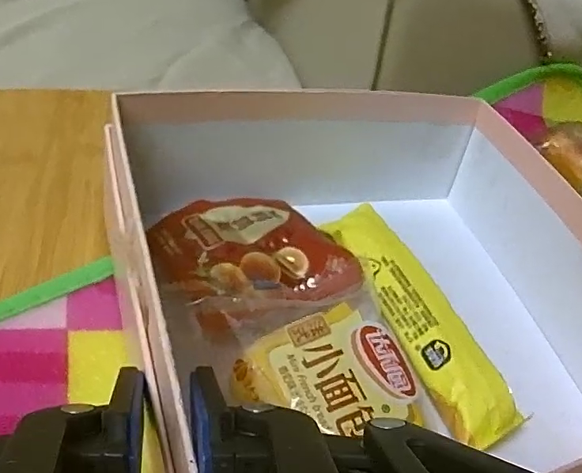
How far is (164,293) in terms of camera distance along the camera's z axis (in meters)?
0.216

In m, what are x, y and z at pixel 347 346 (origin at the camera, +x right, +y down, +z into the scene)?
(0.019, 0.034, 0.188)

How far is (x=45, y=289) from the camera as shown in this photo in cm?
23.9

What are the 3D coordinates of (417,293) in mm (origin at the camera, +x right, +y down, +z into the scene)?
(54, 23, 247)

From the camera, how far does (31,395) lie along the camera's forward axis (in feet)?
0.630

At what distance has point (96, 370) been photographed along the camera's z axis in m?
0.211

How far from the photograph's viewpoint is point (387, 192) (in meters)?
0.312

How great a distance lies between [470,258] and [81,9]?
23.17 inches

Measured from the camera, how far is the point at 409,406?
180mm

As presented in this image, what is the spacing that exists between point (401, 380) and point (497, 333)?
0.095 metres

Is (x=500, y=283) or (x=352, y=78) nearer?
(x=500, y=283)

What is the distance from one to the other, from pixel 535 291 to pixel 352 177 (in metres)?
0.108

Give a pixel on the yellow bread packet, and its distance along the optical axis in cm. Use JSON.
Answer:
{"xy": [325, 381], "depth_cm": 17.9}

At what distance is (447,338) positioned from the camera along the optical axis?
0.757 ft

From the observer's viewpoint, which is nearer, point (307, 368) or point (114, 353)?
point (307, 368)

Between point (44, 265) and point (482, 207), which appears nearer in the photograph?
point (44, 265)

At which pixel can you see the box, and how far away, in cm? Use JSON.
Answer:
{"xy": [555, 222], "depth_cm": 25.6}

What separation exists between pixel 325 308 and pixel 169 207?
0.342ft

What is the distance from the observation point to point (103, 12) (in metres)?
0.678
